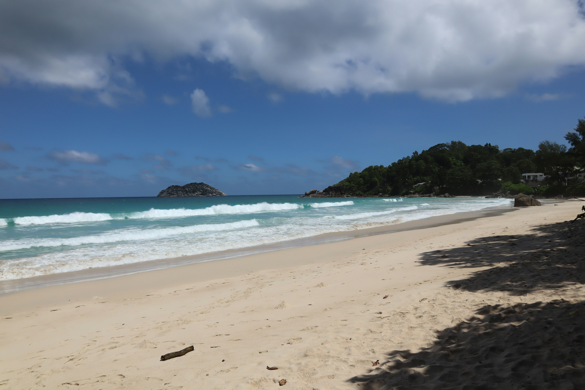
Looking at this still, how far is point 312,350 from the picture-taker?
3336mm

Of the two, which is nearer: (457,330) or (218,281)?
(457,330)

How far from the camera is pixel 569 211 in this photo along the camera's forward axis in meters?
17.5

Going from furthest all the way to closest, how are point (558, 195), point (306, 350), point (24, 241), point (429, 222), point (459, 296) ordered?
point (558, 195) > point (429, 222) > point (24, 241) > point (459, 296) > point (306, 350)

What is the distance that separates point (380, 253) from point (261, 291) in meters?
4.73

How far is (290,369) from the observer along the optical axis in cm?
299

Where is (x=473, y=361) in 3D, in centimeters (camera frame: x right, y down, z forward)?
(167, 154, 278)

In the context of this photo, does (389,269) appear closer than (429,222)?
Yes

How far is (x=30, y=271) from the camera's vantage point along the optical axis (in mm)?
8930

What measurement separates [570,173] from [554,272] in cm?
3273

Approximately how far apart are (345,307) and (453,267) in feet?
10.8

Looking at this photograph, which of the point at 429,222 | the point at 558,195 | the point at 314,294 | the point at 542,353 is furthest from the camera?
the point at 558,195

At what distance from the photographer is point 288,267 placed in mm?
8602

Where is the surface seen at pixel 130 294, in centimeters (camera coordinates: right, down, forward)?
(-360, 221, 669)

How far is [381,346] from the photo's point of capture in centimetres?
328

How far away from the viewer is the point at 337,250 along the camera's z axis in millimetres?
10898

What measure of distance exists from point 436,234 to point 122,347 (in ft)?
40.9

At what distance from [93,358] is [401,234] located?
12.8 meters

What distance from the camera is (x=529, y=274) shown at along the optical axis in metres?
5.09

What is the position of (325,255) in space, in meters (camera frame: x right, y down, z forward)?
(1.12, 2.03, 10.11)

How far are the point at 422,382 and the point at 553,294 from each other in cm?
286

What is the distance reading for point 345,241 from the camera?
13000 mm
